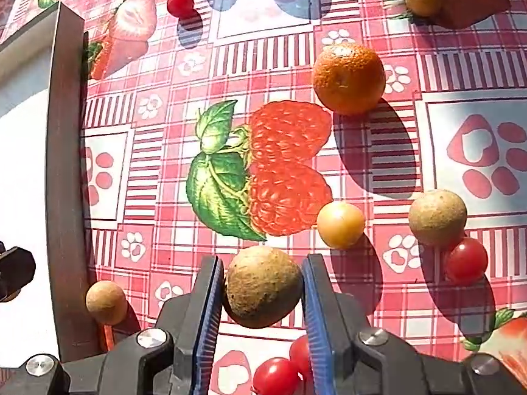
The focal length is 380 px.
1. Should someone behind the camera, looking the same way, grab the bumpy orange mandarin at (347, 77) with their right or left hand to avoid reaching across their body?
right
2. Going from the top of the image toward the bottom, which do you get to later: the yellow cherry tomato at (339, 224) or the bumpy orange mandarin at (347, 77)?
the yellow cherry tomato
